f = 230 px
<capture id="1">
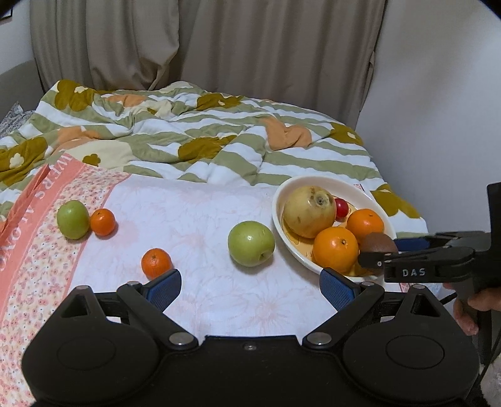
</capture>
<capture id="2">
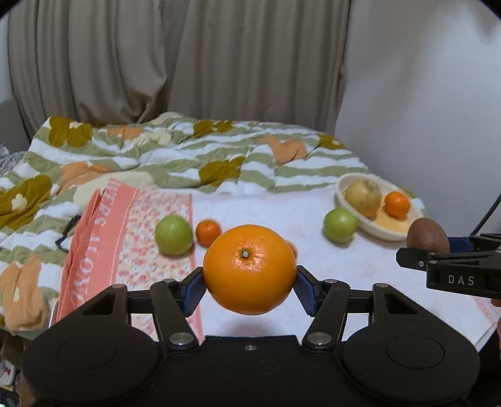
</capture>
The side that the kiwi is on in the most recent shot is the right.
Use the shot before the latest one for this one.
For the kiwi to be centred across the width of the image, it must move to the left.
